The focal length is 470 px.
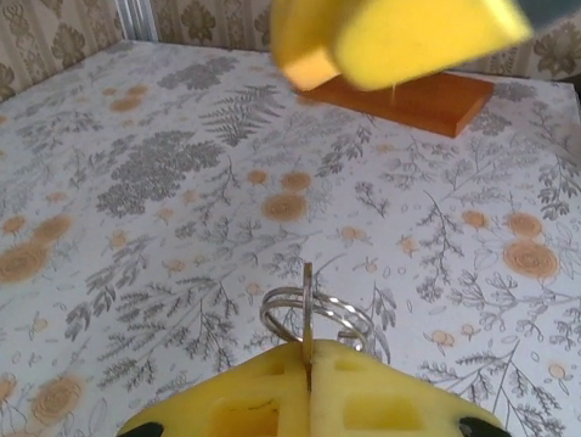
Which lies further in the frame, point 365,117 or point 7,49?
point 7,49

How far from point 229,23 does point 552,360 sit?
0.693m

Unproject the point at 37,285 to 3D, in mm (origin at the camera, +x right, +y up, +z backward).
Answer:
(-192, -50, -365)

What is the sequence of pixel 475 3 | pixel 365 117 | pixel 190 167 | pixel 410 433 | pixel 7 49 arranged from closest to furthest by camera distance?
pixel 410 433 → pixel 475 3 → pixel 190 167 → pixel 365 117 → pixel 7 49

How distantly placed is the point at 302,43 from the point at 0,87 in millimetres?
651

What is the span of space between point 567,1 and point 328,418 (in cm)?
9.4

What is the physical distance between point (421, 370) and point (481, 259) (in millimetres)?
112

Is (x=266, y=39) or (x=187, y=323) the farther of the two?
(x=266, y=39)

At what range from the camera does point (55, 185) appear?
470 millimetres

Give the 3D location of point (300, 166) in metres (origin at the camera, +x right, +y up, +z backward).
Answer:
(0.010, 0.052, -0.470)

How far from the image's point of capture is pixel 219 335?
31.9 centimetres

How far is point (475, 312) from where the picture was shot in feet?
1.048

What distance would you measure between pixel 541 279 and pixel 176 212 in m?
0.299

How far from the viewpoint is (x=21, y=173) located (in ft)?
1.606

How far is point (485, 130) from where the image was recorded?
19.76 inches

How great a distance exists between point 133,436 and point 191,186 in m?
0.402

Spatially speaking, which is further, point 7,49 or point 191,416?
point 7,49

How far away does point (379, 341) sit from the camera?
30.8cm

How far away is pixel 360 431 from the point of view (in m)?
0.063

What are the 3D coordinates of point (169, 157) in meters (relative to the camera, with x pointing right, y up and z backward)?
(-0.127, 0.064, -0.497)

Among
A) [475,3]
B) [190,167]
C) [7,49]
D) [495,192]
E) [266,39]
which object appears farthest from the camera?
[266,39]

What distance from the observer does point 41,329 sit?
0.332 metres

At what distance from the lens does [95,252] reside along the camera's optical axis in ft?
1.277
